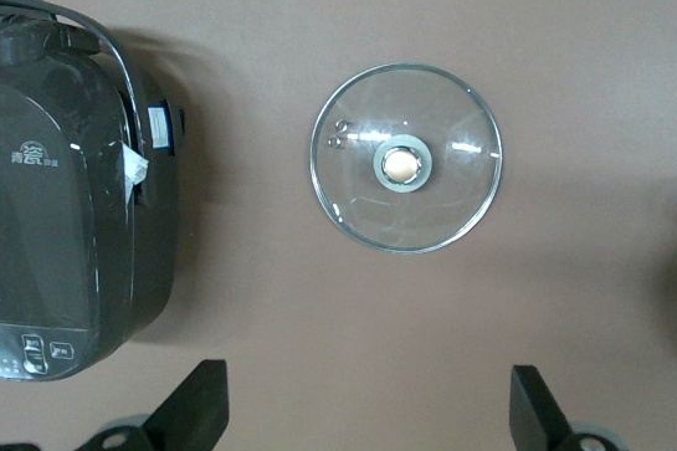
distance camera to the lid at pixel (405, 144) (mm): 564
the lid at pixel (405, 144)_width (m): 0.241
